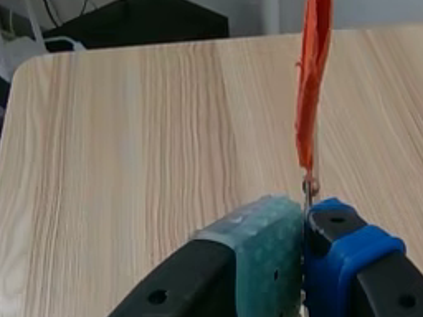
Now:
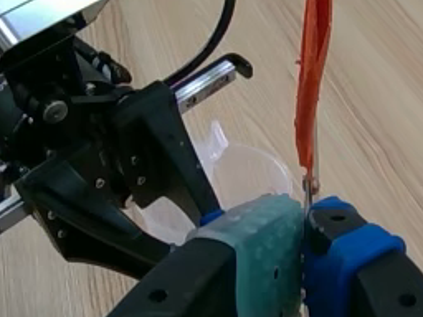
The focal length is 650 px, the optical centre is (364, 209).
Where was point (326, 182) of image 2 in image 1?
out of view
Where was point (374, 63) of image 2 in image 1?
out of view
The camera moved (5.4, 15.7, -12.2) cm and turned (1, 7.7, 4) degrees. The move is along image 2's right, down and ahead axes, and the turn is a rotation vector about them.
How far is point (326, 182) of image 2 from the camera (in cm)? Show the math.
Same point in image 1: out of view, so can't triangulate
Depth ≈ 54.2 cm
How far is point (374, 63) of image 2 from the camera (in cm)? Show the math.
Same point in image 1: out of view, so can't triangulate
Depth ≈ 69.1 cm
